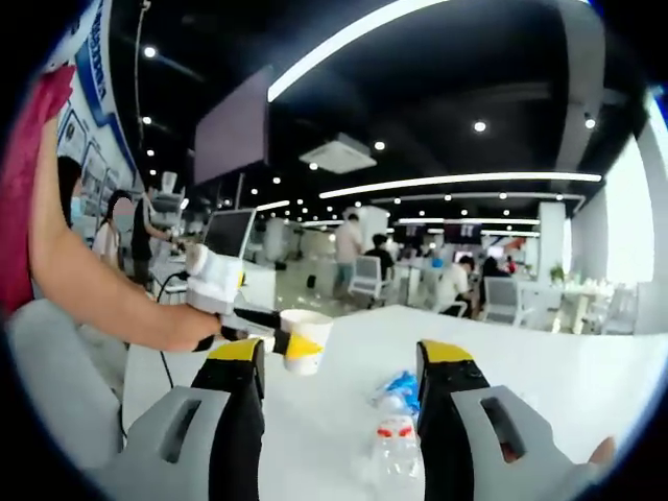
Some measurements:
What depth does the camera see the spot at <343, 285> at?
3668 millimetres
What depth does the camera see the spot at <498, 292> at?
1766 millimetres
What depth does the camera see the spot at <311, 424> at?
261 millimetres
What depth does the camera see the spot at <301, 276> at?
5098 millimetres
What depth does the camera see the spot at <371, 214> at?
5598 millimetres
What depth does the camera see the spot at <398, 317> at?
924 millimetres
